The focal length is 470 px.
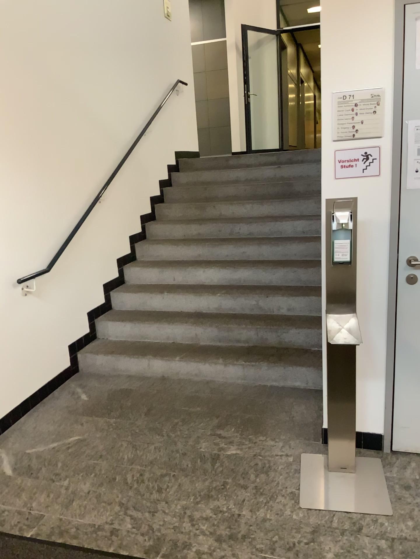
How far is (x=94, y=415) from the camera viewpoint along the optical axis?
9.77 feet

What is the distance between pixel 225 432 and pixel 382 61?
2067mm

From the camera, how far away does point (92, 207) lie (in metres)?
3.83

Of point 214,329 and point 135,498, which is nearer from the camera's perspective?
point 135,498

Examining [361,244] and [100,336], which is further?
[100,336]

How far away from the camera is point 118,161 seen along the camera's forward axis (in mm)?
4336

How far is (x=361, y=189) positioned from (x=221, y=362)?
5.74ft

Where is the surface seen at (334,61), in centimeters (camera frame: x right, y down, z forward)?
(56, -94, 207)

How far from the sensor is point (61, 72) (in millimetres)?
3424

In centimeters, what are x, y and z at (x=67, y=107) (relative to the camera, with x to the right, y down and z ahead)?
(-106, -125, 351)

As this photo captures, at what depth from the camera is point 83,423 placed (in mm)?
2881

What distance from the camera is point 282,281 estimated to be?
12.8 feet

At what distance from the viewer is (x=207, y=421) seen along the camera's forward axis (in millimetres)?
2828

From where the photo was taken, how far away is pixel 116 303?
410 cm

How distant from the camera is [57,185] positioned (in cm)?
336

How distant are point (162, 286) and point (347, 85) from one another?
2.51m

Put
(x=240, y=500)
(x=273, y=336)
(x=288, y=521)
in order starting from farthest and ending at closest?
1. (x=273, y=336)
2. (x=240, y=500)
3. (x=288, y=521)

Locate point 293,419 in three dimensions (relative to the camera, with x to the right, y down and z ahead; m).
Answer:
(0.50, 0.87, 2.78)

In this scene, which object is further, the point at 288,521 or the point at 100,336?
the point at 100,336

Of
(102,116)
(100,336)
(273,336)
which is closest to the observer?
(273,336)

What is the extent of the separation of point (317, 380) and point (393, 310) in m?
1.03

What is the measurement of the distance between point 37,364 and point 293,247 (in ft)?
7.79

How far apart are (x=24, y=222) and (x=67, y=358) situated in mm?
1093
